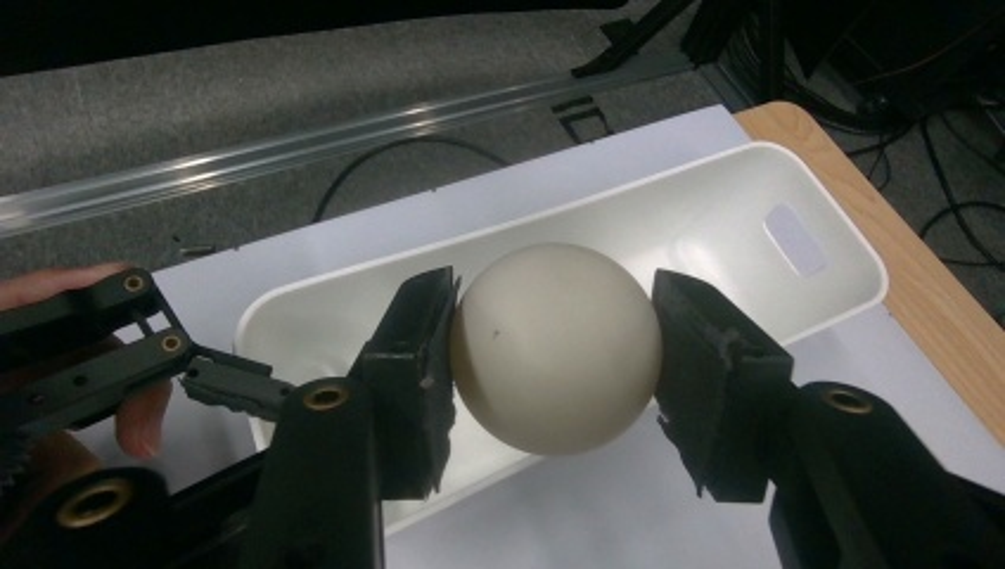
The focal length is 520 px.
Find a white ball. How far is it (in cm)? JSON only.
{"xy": [555, 347], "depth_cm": 8.0}
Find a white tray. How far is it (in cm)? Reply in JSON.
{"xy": [733, 219], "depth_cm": 31.0}
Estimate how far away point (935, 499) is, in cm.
5.1
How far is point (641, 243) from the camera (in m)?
0.327
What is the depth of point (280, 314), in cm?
21.0
